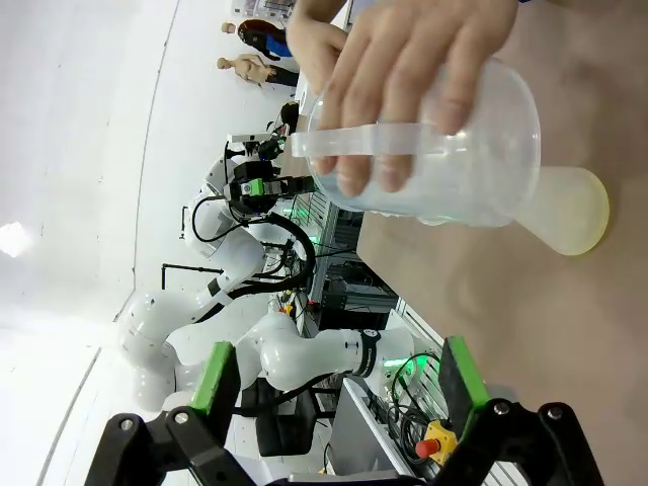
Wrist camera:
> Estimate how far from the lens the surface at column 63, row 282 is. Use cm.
Maybe 386.8 cm.
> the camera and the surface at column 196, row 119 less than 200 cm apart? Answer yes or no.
No
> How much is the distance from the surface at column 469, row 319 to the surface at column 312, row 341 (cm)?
approx 40.3 cm
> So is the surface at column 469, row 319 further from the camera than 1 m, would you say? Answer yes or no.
No
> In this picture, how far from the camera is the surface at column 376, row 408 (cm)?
About 99.4 cm from the camera.
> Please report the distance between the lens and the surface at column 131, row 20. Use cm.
Close to 328.9 cm.
